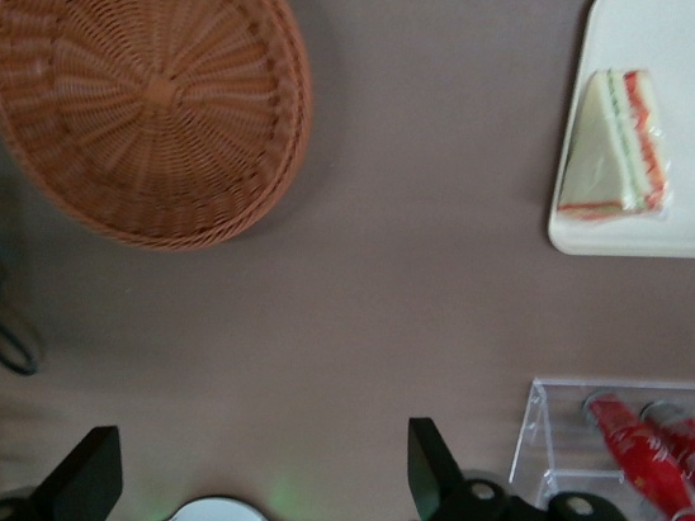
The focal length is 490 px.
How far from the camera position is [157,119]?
0.482 meters

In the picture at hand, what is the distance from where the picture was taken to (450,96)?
482 millimetres

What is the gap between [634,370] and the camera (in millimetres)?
599

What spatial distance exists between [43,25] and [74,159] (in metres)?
0.121

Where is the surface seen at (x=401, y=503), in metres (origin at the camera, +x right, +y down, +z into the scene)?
(0.075, 0.338, 0.686)

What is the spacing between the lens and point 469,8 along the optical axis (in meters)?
0.452

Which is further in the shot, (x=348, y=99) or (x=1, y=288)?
(x=1, y=288)

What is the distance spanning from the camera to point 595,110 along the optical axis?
470 mm

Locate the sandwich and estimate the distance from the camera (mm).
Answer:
(617, 143), 446 mm

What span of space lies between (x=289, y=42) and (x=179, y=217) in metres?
0.203

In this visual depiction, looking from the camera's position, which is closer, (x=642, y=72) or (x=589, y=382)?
(x=642, y=72)

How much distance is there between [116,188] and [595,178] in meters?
0.474

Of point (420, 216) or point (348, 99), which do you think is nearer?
point (348, 99)

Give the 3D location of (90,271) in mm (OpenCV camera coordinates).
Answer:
(-294, 13, 556)

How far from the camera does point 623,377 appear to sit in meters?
0.602

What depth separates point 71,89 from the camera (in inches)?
18.42

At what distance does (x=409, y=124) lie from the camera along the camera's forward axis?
492 millimetres

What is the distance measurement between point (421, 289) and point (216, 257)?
0.234 metres
